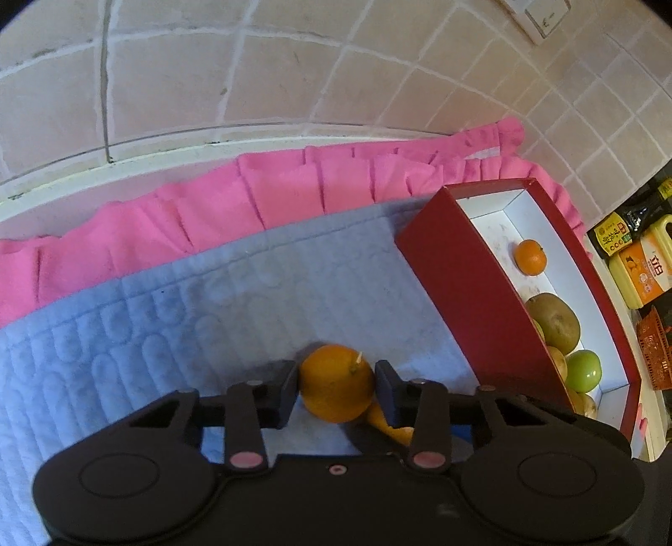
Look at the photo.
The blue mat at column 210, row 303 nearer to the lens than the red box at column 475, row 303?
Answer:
yep
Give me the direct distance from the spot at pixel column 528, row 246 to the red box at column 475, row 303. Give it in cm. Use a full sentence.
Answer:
The straight-line distance between the spot at pixel column 528, row 246 and the red box at column 475, row 303 is 16.1 centimeters.
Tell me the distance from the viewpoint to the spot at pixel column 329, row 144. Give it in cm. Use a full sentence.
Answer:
The range from the camera to the spot at pixel column 329, row 144 is 23.9 centimeters.
